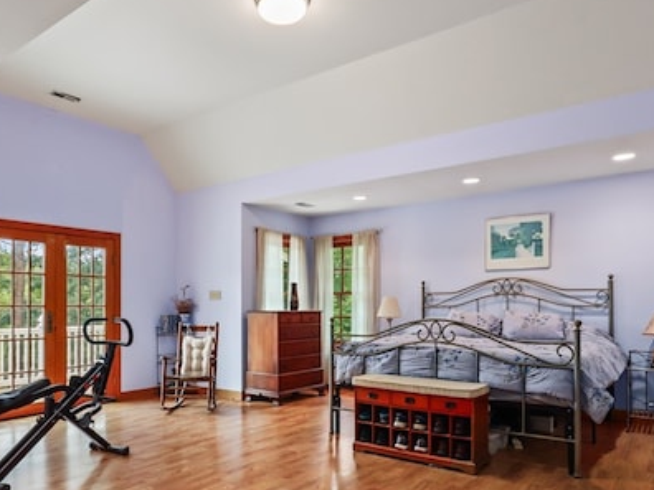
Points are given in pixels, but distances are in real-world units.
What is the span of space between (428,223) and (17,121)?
5.12 metres

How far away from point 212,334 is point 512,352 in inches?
141

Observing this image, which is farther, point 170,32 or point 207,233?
point 207,233

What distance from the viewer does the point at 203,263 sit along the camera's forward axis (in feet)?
23.1

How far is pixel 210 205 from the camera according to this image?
7097 mm

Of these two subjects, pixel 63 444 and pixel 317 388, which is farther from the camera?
pixel 317 388

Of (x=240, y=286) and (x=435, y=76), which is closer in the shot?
(x=435, y=76)

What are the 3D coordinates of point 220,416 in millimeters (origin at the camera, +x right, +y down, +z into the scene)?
(-1182, 1899, 5540)

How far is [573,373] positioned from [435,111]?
260 centimetres

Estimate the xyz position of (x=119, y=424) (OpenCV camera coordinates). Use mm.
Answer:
(-2110, 1831, 5029)

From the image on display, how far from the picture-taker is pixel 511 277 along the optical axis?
6.39 meters

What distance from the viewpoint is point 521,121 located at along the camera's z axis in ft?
16.0

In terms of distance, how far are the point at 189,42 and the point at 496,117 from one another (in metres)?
2.79

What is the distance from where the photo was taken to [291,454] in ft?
13.6

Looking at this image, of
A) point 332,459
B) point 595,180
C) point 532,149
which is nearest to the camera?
point 332,459

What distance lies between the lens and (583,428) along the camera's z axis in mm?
5039

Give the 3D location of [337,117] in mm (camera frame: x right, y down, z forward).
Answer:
(95, -1298, 5442)

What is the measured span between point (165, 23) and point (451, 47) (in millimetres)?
2248

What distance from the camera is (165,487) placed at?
10.9 feet

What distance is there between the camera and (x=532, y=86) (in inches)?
178

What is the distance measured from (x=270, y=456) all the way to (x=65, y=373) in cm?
312

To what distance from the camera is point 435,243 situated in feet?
23.1

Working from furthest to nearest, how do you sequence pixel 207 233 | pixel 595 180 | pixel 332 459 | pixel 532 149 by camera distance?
pixel 207 233, pixel 595 180, pixel 532 149, pixel 332 459
